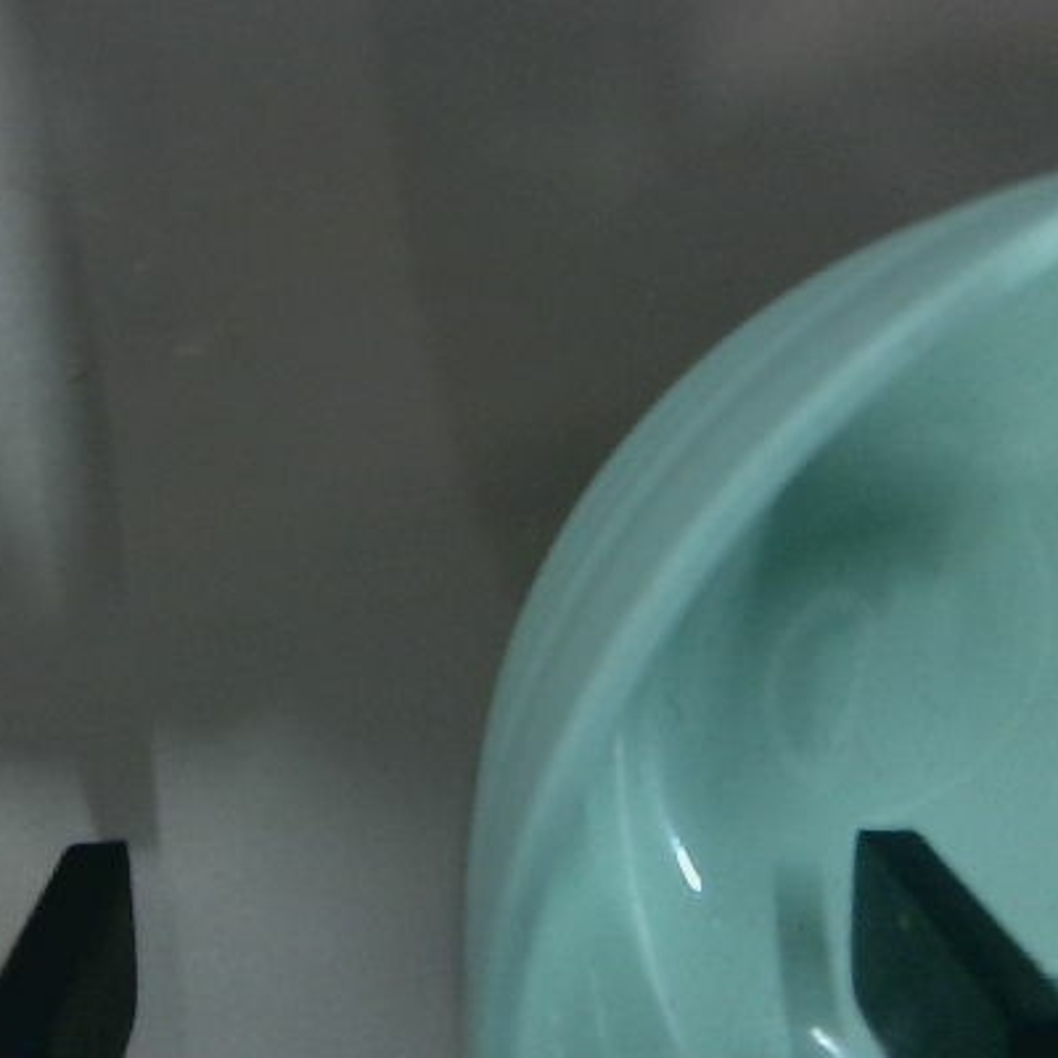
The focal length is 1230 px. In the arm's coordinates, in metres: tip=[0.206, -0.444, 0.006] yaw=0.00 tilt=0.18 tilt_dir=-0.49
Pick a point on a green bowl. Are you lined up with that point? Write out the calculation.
Green bowl: pixel (897, 575)
Spot straight below the gripper: (485, 867)
Gap right in the picture ≈ 0.057 m
Gap up in the picture ≈ 0.036 m
Picture right, in the arm's axes = (cos(yaw), sin(yaw)) = (cos(0.00), sin(0.00)) = (1.000, 0.000)
Picture up, in the arm's axes = (-sin(yaw), cos(yaw)) = (0.000, 1.000)
Move = gap right · picture right + gap up · picture up = 0.057 · (1.000, 0.000) + 0.036 · (0.000, 1.000) = (0.057, 0.036) m
Goal = tip + move = (0.206, -0.444) + (0.057, 0.036) = (0.263, -0.408) m
Distance to move = √(0.057² + 0.036²) = 0.067 m
Lined up (within 0.02 m)? 0.067 ≥ 0.02, so no
